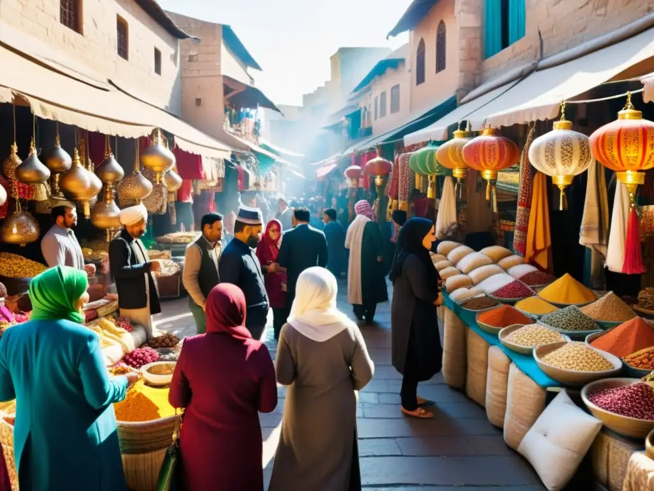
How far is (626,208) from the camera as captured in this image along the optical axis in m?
4.59

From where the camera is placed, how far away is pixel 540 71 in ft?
24.9

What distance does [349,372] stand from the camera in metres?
3.16

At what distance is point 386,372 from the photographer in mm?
6301

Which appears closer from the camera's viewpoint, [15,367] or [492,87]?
[15,367]

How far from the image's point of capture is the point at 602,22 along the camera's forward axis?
6324 millimetres

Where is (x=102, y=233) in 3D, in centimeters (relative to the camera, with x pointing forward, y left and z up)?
(940, 373, 21)

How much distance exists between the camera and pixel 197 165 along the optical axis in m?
10.1

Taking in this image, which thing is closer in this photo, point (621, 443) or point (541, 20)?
point (621, 443)

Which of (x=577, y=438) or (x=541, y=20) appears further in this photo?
(x=541, y=20)

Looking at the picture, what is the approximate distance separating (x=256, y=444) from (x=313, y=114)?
49.2 meters

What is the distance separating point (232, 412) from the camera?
2766mm

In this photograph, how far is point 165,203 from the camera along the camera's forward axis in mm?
9328

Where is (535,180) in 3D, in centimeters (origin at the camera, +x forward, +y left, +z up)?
(620, -229, 71)

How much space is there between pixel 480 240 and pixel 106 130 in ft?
19.8

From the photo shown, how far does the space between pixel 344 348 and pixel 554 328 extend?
240 cm

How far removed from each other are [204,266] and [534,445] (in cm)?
311

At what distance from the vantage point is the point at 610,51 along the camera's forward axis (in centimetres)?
566

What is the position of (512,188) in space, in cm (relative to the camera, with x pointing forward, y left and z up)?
(768, -252, 78)

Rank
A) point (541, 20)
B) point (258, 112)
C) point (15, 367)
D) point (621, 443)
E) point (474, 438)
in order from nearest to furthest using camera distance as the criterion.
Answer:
point (15, 367)
point (621, 443)
point (474, 438)
point (541, 20)
point (258, 112)

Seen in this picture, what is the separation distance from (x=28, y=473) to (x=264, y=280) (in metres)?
4.24

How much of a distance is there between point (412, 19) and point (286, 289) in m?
9.57

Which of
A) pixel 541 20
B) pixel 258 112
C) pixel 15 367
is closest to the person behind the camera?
pixel 15 367
